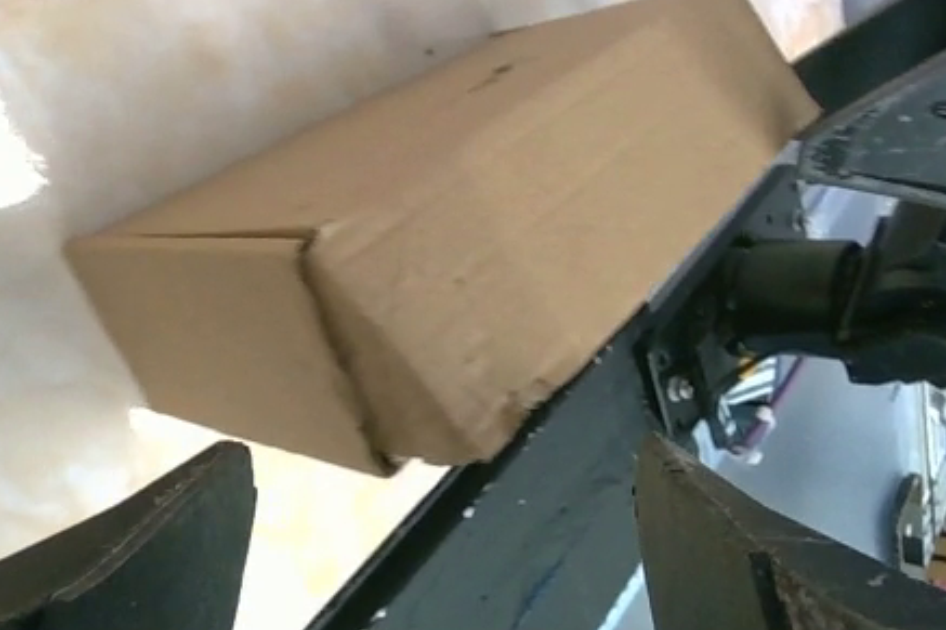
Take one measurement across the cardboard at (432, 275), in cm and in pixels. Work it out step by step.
Real span: about 20.5 cm
Edges: (157, 409), (805, 94)
Span in pixels = sqrt((805 - 157)^2 + (409 - 94)^2) = 721 px
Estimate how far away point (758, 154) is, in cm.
22.4
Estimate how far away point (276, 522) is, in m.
0.262
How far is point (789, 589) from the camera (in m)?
0.082
